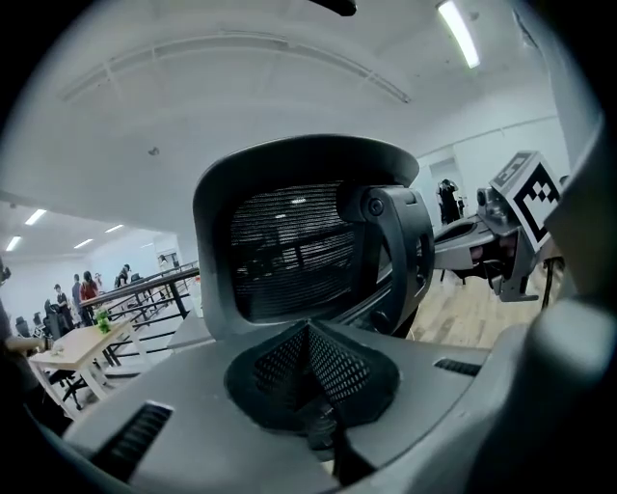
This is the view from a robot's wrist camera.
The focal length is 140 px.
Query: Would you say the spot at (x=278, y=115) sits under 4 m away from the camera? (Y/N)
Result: Y
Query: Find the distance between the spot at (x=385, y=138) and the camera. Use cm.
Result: 259.9 cm
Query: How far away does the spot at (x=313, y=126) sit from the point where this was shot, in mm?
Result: 2783 mm
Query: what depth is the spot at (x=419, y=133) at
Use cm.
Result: 198.8 cm
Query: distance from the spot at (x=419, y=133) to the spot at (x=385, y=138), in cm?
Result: 79.3 cm
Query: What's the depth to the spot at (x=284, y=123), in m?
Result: 2.460 m
